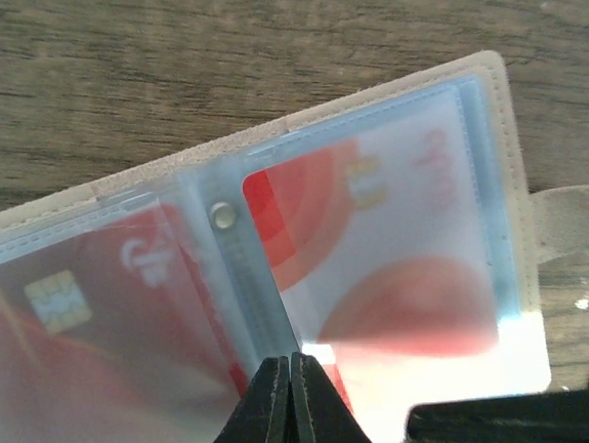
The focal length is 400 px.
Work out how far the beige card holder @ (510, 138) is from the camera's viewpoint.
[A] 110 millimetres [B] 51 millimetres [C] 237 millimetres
A

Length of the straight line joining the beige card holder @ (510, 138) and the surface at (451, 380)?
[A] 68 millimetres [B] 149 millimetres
A

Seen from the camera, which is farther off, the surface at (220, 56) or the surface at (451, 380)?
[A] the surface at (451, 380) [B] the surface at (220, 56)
A

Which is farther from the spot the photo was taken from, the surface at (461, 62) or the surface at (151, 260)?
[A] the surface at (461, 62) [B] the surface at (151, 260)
A

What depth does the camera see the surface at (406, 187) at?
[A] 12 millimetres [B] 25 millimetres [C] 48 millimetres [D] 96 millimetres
D

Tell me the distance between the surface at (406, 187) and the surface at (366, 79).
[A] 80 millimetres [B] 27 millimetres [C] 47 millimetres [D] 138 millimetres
B

